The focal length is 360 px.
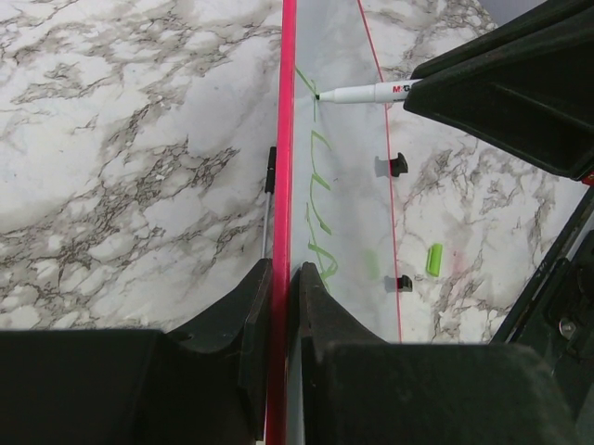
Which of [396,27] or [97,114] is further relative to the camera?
[396,27]

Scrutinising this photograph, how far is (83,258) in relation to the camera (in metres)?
0.330

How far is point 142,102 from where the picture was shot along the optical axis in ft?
1.275

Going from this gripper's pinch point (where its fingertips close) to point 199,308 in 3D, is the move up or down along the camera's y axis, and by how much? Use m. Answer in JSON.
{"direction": "down", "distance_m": 0.060}

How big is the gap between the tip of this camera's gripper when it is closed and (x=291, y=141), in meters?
0.055

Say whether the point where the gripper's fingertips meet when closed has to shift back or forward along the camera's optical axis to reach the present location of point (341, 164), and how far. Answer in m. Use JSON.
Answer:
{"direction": "forward", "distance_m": 0.075}

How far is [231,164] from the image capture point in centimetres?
40.2

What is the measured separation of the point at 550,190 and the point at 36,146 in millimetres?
686

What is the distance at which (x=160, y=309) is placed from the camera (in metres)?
0.339

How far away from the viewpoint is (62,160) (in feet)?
1.138

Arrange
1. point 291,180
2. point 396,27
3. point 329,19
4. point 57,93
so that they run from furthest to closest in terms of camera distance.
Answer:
point 396,27 > point 57,93 > point 329,19 > point 291,180

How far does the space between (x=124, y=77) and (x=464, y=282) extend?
469 millimetres

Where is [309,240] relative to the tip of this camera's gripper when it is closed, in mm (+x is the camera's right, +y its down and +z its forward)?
(11, -13, 9)

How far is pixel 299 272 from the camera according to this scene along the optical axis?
14.2cm

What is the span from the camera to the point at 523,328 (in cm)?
47.4

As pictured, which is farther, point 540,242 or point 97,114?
point 540,242

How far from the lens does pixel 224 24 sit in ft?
1.479

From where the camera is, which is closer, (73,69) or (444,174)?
(73,69)

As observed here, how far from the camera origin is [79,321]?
0.316 metres

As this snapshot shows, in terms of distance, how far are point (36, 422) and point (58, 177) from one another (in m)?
0.381

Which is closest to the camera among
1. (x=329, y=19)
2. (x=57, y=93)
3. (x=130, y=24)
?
(x=329, y=19)

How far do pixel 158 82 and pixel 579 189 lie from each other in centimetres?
65.5

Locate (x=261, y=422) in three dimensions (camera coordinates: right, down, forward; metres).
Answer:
(-0.011, 0.057, 0.104)

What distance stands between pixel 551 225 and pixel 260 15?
521 mm

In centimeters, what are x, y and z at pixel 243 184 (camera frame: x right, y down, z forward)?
(-6.1, -4.6, 40.0)

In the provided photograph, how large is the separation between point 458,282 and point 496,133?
335 mm

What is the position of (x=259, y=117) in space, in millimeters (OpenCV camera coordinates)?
(-47, -130, 430)
